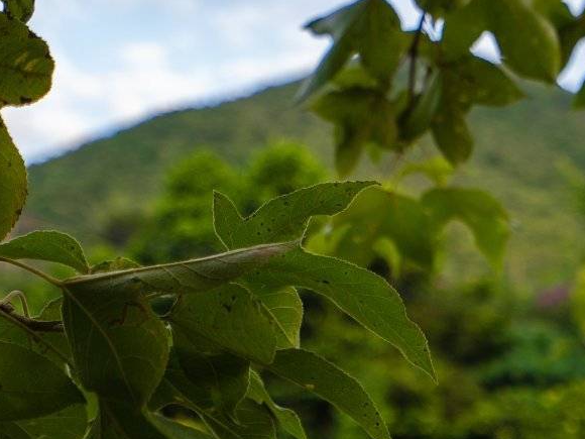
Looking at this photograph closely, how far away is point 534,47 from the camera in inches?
31.7

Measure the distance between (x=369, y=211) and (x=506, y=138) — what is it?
613 inches

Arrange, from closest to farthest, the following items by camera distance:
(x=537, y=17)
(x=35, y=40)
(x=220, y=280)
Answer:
(x=220, y=280)
(x=35, y=40)
(x=537, y=17)

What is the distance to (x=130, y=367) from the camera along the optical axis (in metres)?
0.36

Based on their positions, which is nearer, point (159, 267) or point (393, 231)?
point (159, 267)

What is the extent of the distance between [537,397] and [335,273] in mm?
11052

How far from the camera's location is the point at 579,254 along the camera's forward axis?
14.3 m

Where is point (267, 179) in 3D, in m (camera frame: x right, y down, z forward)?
(-0.27, -0.45, 12.51)

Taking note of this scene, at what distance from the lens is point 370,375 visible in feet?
34.6

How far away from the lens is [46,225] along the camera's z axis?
47 centimetres

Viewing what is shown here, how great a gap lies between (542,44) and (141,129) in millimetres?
12601

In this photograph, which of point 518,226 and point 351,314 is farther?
point 518,226

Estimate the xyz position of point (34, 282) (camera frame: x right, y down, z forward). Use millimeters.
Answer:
(-106, 26, 461)

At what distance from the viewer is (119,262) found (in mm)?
444

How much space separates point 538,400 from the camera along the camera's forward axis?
10.7 m

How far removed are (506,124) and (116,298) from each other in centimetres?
1631

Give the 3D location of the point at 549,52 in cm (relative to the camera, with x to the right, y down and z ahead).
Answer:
(19, -12, 80)

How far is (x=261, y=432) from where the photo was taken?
1.38 ft

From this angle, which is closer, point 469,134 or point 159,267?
point 159,267

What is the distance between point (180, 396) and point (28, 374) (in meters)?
0.05

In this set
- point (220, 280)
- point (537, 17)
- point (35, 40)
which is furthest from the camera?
point (537, 17)

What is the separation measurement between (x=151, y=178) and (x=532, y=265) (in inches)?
250

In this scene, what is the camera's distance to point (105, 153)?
1207cm
